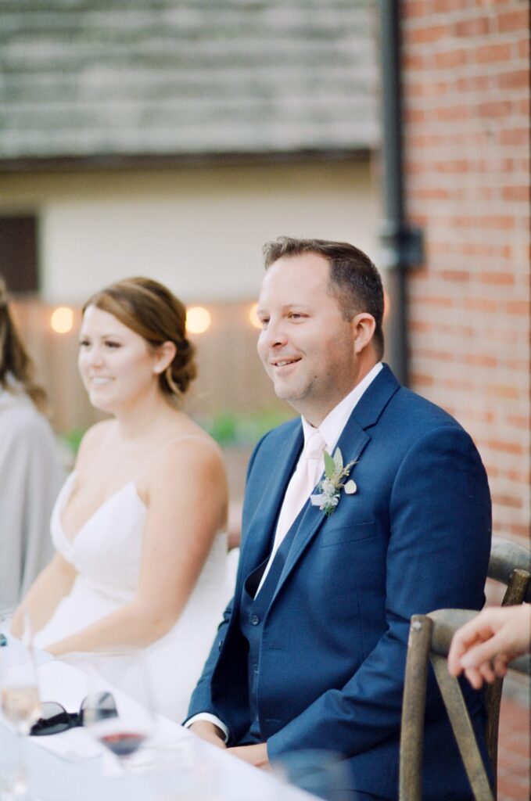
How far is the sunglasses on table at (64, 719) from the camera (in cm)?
243.6
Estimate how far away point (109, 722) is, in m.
2.191
